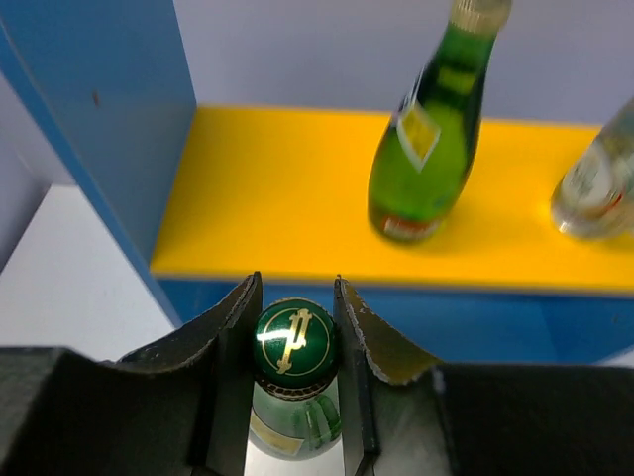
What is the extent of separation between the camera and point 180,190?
0.345 m

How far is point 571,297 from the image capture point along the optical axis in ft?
1.705

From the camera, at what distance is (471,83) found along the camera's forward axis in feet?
0.690

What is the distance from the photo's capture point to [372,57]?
47.7cm

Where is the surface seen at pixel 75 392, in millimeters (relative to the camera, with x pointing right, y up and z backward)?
(-22, -14, -36)

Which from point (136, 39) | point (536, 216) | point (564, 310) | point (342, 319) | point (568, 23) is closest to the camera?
point (342, 319)

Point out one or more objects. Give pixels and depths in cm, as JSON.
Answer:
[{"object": "yellow board", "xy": [297, 198], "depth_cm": 34.3}, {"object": "green bottle", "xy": [294, 341], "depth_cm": 11.1}]

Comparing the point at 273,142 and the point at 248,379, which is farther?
the point at 273,142

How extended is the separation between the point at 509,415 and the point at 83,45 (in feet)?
0.800

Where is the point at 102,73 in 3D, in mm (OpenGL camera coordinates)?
(-121, 95, -218)

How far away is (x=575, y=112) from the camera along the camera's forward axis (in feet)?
1.728

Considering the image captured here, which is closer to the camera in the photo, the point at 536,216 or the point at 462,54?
the point at 462,54

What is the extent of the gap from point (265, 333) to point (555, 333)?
1.886ft

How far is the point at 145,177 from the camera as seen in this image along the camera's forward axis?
28.9 centimetres

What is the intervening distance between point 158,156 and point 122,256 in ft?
1.185

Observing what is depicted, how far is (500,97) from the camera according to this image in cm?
51.4

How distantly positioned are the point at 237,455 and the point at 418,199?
0.212m

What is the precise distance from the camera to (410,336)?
552 millimetres
